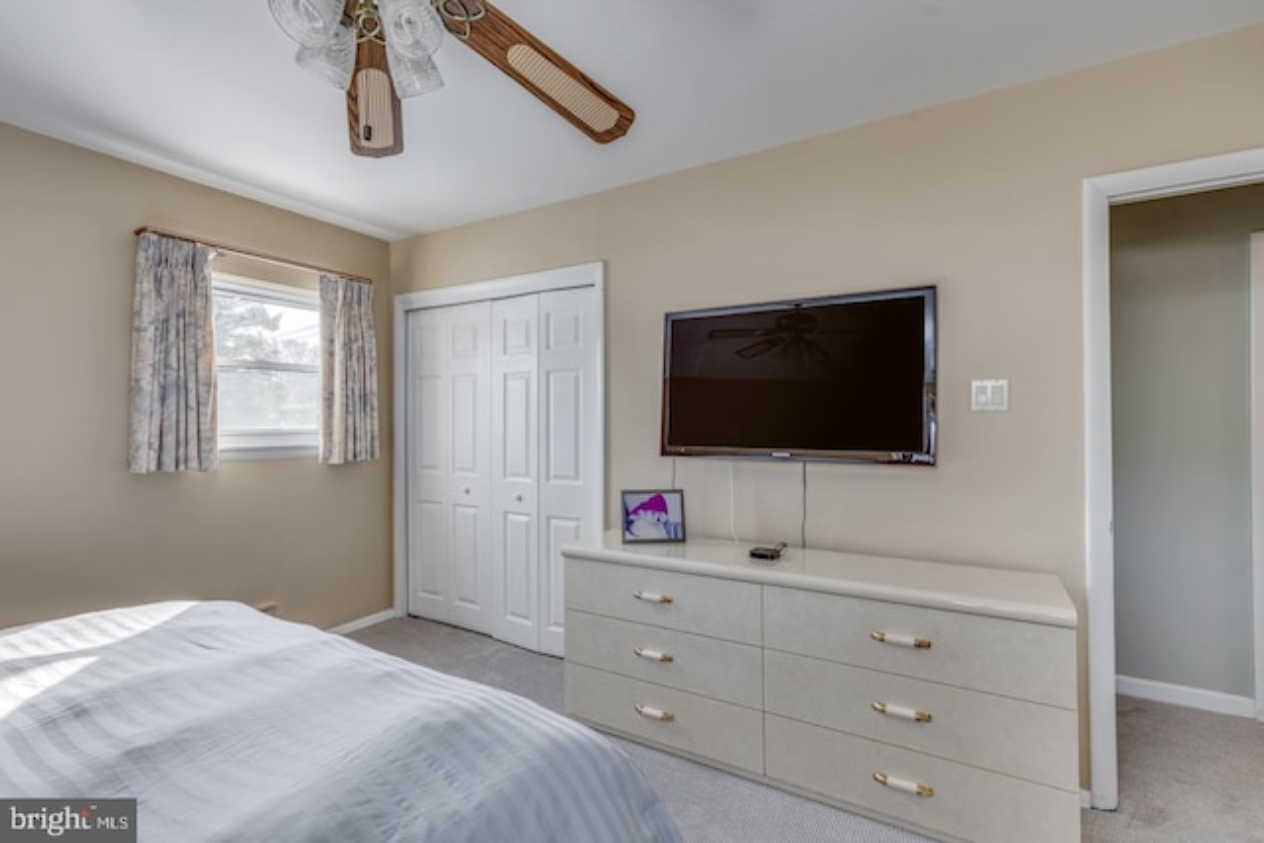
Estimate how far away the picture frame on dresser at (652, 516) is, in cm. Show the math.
Edges: (621, 516), (685, 516)
Physical size ≈ 28.4 cm
Size in the image = 685 - 621 = 64 px
Focal length ≈ 600 px
Depth = focal length * physical size / size in the image = 600 * 28.4 / 64 = 266.2 cm
